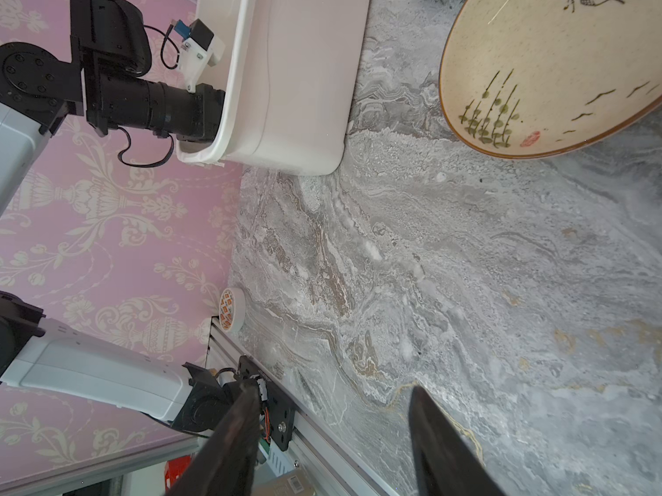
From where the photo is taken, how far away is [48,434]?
598 millimetres

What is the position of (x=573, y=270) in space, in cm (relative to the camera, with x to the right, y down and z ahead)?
(17.8, 1.5, 21.8)

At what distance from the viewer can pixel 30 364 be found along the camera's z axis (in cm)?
31.9

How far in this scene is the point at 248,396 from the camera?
0.307 feet

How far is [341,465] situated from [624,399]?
305 mm

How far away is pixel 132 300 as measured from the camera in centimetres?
67.1

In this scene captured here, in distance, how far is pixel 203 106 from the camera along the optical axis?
0.38m

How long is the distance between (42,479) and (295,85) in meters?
0.84

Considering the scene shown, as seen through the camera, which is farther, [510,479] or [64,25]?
[64,25]

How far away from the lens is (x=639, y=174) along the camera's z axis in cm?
19.5

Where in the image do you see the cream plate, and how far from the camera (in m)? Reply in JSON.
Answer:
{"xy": [569, 70], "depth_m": 0.224}

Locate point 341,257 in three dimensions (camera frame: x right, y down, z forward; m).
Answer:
(0.014, 0.011, 0.412)

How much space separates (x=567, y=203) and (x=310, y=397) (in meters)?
0.38

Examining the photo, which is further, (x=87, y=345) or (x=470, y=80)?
(x=87, y=345)

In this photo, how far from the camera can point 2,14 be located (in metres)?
0.49

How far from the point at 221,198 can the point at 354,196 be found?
0.48 m

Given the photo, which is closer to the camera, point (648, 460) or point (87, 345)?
point (648, 460)

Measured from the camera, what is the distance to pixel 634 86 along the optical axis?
194 mm
